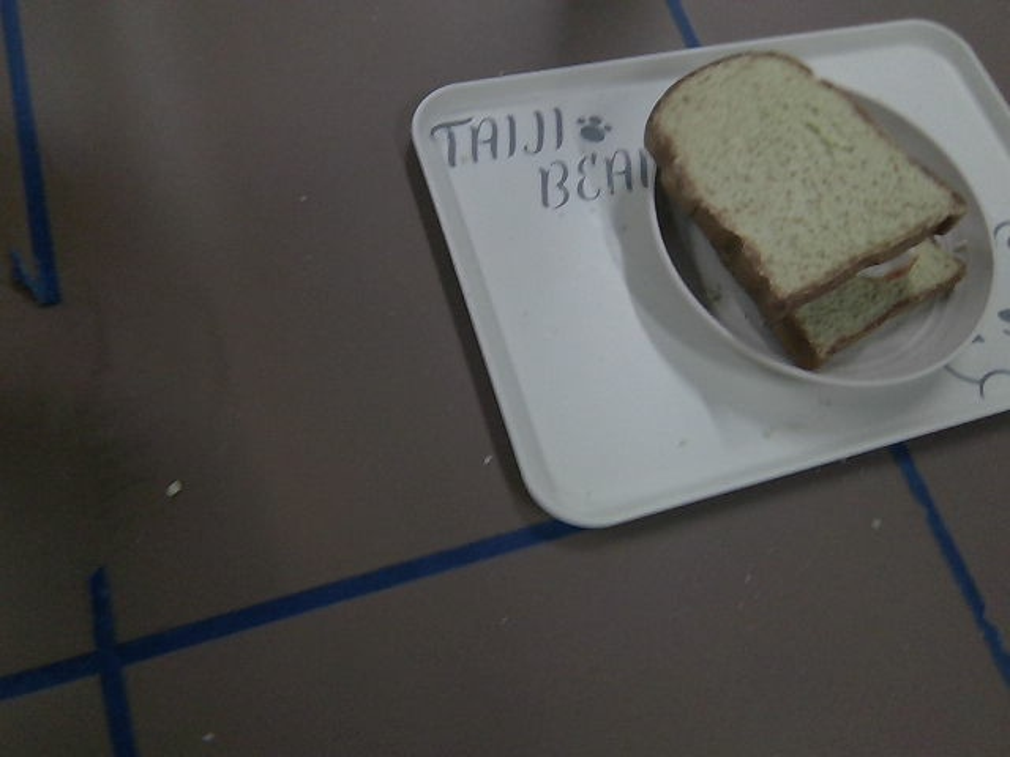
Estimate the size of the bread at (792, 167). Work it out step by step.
Actual size ≈ 13.8 cm
Edge pixels: (710, 63), (868, 264)
Apparent size = sqrt((868 - 710)^2 + (264 - 63)^2) = 256 px
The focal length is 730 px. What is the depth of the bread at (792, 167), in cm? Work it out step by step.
Depth = focal length * actual size / apparent size = 730 * 13.8 / 256 = 39.4 cm
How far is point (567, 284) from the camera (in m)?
0.39
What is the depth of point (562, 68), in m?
0.44
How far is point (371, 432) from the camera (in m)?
0.36
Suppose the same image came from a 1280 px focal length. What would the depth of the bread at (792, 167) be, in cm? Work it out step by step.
Depth = focal length * actual size / apparent size = 1280 * 13.8 / 256 = 69.0 cm
